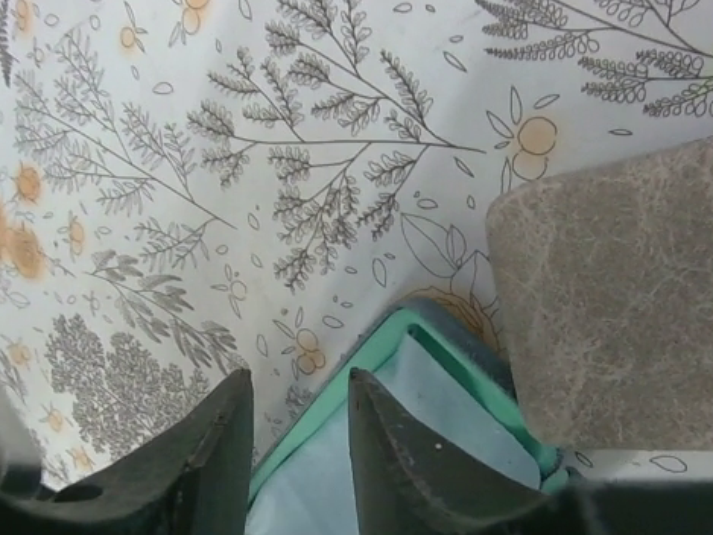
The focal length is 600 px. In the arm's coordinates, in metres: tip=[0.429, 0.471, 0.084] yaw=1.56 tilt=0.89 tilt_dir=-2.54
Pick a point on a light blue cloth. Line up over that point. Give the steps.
Light blue cloth: at (303, 528)
Spot straight below the gripper: (389, 345)
Error right in the picture ≈ -0.039 m
Error up in the picture ≈ -0.079 m
Picture right, in the arm's axes = (cos(yaw), sin(yaw)) = (cos(1.56), sin(1.56)) = (0.011, 1.000)
Picture up, in the arm's axes = (-sin(yaw), cos(yaw)) = (-1.000, 0.011)
Move = error right × picture right + error up × picture up = -0.039 × (0.011, 1.000) + (-0.079) × (-1.000, 0.011) = (0.079, -0.040) m
New position = tip + move = (0.429, 0.471) + (0.079, -0.040) = (0.508, 0.431) m
Distance to move = √(0.079² + (-0.040)²) = 0.089 m
Lined up to begin with (within 0.02 m)? 0.089 ≥ 0.02, so no
